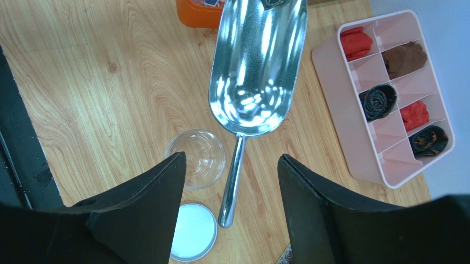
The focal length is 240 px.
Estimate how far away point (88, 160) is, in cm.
32.4
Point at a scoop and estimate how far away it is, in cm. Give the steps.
Location: (256, 71)
Endpoints: (209, 104), (285, 117)
Apparent size = sqrt((285 - 209)^2 + (117 - 104)^2) = 77 px
Physical size: about 5.3 cm
Depth = focal length * physical size / apparent size = 240 * 5.3 / 77 = 16.5 cm
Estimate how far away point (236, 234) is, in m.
0.393
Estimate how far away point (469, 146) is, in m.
0.487
